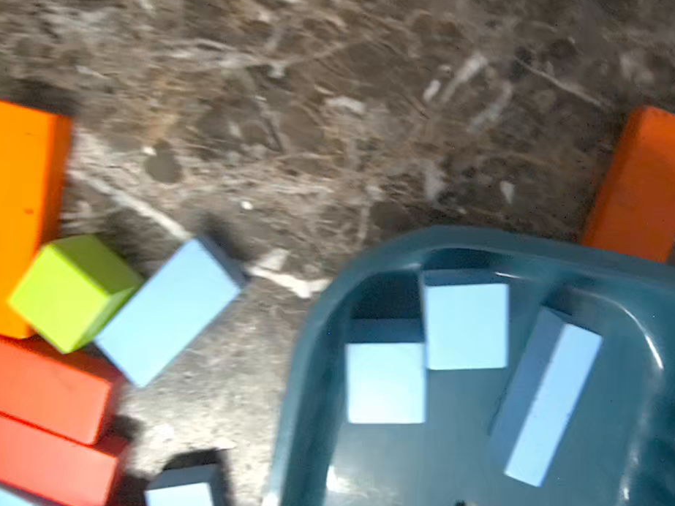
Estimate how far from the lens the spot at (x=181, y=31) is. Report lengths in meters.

0.205 metres.

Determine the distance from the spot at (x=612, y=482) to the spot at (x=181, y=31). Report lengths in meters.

0.259 metres.

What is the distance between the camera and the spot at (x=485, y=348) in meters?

0.180 metres.

